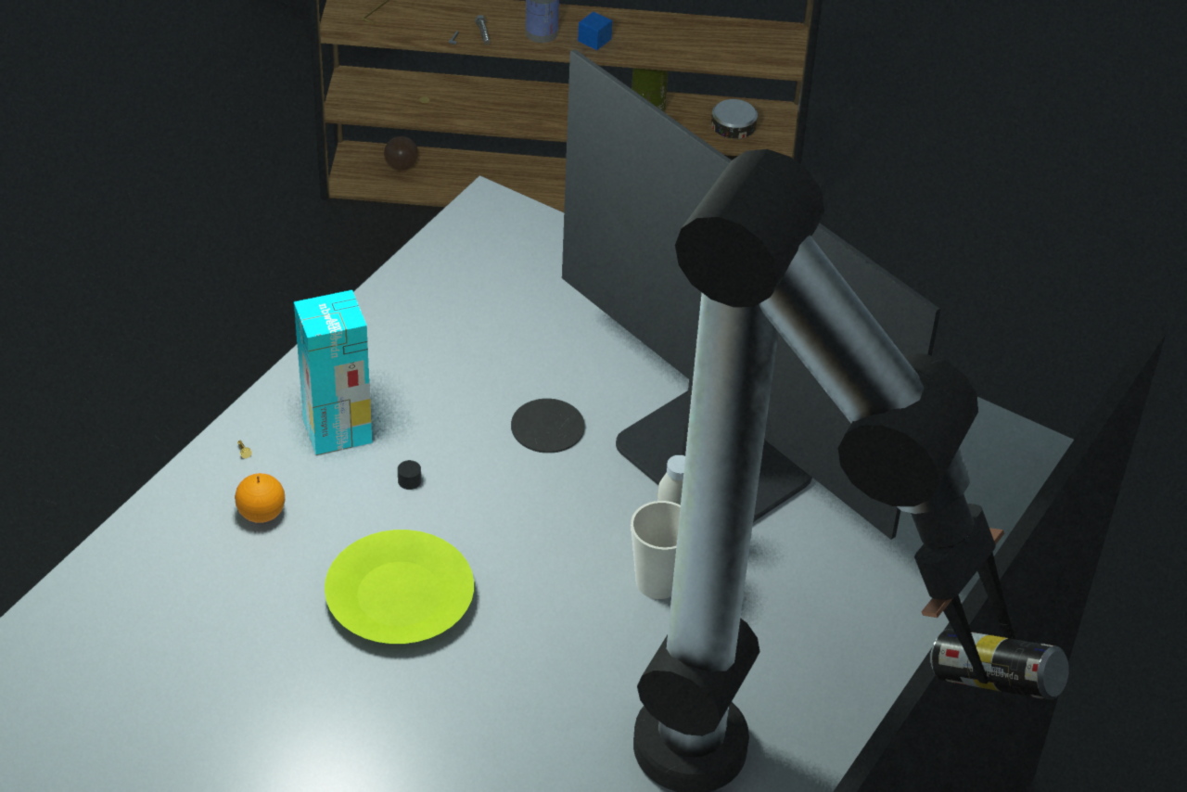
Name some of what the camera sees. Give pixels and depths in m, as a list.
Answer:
- cap [409,475]: 2.857 m
- can [1002,665]: 2.232 m

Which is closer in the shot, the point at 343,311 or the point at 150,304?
the point at 343,311

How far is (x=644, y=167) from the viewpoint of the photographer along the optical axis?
8.957 feet

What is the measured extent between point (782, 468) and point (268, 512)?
2.145 feet

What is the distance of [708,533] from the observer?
2.286 m

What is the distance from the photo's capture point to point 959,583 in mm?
2179

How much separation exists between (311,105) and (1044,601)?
2229 mm

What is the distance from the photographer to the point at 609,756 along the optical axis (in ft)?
8.499

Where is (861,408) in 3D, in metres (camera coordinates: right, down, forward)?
(0.247, 0.012, 2.086)

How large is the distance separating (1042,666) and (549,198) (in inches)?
91.55

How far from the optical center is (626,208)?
2802 millimetres

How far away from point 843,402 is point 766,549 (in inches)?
29.62

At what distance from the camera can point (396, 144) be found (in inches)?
172.31

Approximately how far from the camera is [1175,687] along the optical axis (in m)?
3.597

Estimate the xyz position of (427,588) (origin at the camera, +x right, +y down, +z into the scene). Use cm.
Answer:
(-20.2, 23.3, 275.1)

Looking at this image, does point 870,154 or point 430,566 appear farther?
point 870,154

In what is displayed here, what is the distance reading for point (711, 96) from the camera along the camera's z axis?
4.327 m

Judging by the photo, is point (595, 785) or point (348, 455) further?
point (348, 455)
